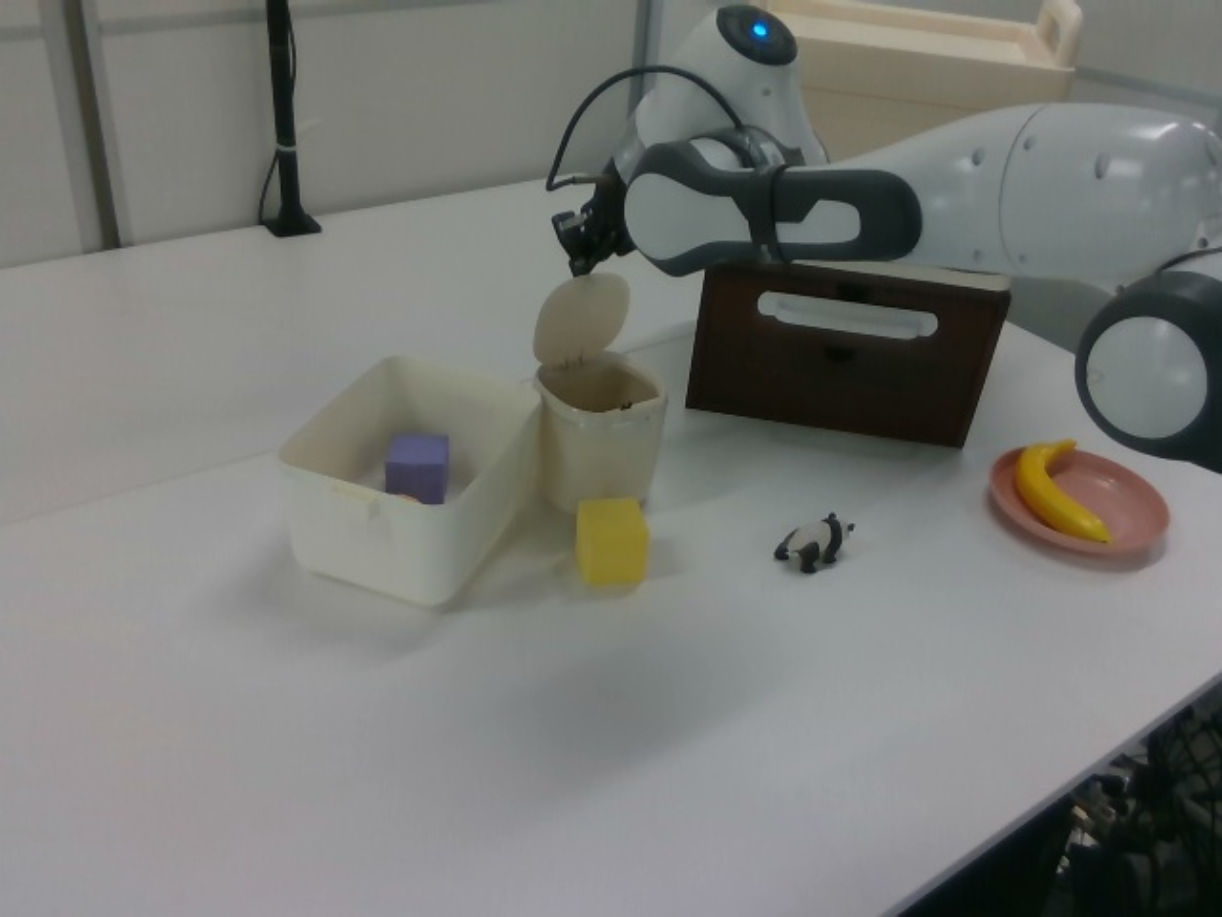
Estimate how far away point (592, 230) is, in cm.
110.3
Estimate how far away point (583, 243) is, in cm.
114.5
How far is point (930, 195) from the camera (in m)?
0.744
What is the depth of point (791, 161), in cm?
90.4
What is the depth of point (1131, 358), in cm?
62.0
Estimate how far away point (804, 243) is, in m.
0.801
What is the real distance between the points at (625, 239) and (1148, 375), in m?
0.608
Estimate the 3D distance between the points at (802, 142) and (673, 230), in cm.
13.9
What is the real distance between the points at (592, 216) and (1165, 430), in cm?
59.6
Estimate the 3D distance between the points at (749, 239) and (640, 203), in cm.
9.7
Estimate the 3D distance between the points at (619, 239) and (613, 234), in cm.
2.7
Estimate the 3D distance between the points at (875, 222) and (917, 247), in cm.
3.3
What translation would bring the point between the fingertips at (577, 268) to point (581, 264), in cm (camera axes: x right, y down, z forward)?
0.4, 0.0, -2.1
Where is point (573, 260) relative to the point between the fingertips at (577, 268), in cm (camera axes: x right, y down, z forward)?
-0.3, -0.4, -2.2
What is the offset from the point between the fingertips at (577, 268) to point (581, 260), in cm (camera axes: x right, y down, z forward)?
0.5, -0.3, -3.0
